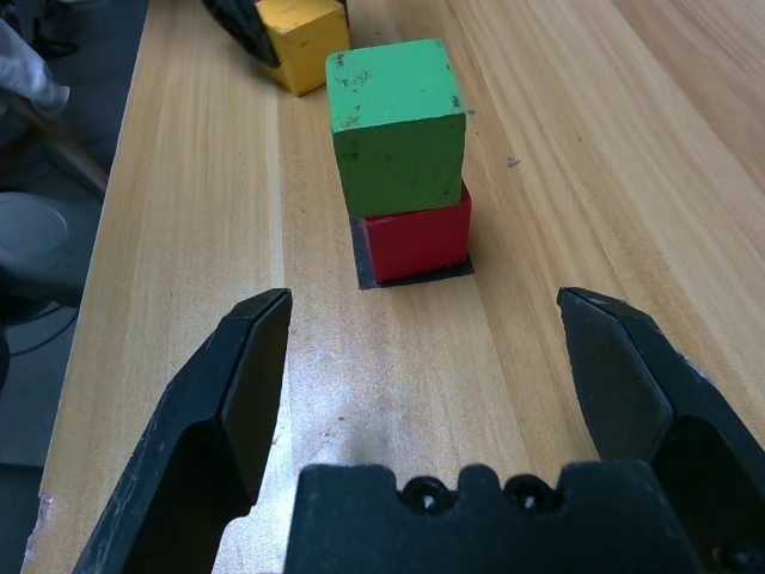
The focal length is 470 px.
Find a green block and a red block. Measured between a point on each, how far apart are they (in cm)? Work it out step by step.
Green block: at (397, 110), depth ≈ 13.8 cm
Red block: at (415, 242), depth ≈ 18.1 cm
Difference in the image plane ≈ 3.6 cm
Depth difference = 18.1 - 13.8 = 4.3 cm
Distance = √(difference in the image plane² + depth difference²) = √(3.6² + 4.3²) = 5.6 cm
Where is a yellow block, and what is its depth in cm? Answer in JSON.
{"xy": [306, 29], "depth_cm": 24.5}
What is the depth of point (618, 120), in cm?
24.3
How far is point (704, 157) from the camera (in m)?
0.225
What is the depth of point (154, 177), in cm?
24.3
